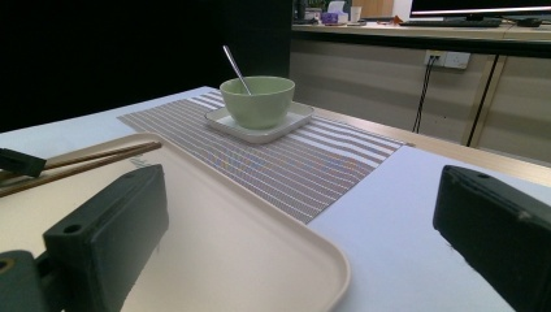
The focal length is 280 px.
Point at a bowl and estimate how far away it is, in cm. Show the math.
Location: (257, 111)
Edges: (225, 102), (290, 102)
Span in pixels = 290 - 225 = 65 px
Physical span ~ 9.9 cm
Distance = focal length * physical span / span in pixels = 280 * 9.9 / 65 = 42.6 cm
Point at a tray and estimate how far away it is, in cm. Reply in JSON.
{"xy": [242, 260], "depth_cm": 22.5}
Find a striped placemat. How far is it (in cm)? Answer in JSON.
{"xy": [299, 170], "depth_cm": 34.7}
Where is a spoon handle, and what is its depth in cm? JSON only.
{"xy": [239, 74], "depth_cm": 49.9}
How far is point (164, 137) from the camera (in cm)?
44.6
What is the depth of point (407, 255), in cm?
22.7
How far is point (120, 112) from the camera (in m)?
0.555
